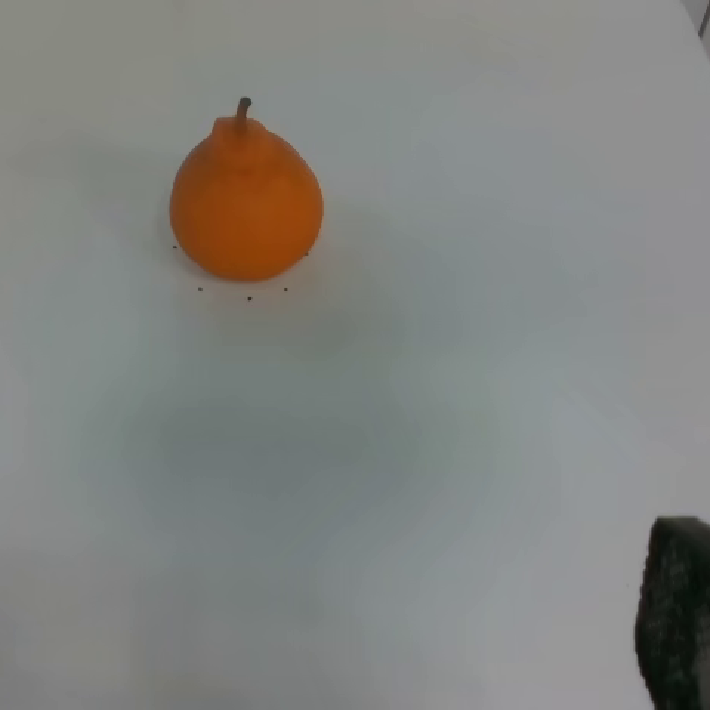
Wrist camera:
Q1. Is the gripper's aim off the orange at (246, 200) by no more than 0.8 cm? Write 1 for yes and 0 for no.
A1. 0

Q2. how far is the orange at (246, 200) in front of gripper along the direction its pointing
(Unit: centimetres) Leave out the unit.
A2. 30.0

